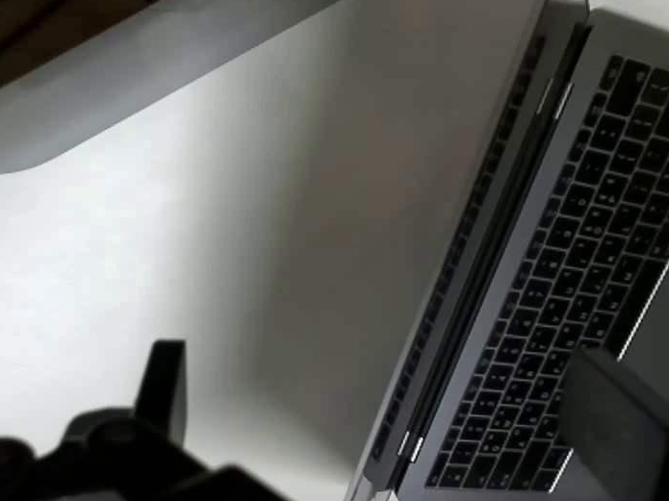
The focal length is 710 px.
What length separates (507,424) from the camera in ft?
1.558

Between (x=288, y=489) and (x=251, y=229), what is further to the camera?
(x=288, y=489)

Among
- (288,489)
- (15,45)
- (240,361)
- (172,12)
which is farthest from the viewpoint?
(15,45)

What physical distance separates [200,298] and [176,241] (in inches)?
1.41

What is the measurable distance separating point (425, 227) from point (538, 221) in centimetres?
6.4

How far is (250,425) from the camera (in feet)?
1.366

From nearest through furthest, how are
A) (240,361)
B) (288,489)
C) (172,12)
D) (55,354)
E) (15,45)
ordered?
(172,12)
(55,354)
(240,361)
(288,489)
(15,45)

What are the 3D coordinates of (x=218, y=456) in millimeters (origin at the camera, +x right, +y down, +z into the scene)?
(-70, 125, 416)

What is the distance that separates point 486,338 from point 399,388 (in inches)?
2.37

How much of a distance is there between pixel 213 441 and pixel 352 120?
202 millimetres

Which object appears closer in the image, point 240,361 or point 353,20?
point 353,20

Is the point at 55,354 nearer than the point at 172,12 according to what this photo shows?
No

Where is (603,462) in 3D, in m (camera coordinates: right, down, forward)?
(0.053, 0.043, 0.148)

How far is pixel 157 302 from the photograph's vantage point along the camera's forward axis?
367 millimetres

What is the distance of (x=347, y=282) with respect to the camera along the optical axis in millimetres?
403

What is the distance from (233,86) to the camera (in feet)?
1.117

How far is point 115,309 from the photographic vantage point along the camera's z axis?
360 millimetres

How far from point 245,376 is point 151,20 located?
199 millimetres

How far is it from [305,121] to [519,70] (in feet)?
0.383

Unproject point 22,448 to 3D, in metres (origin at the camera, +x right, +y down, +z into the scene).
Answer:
(-0.048, 0.031, 0.103)

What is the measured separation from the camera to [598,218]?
432 mm

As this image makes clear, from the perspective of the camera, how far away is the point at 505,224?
1.358 ft

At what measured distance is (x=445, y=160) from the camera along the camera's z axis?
1.298 feet
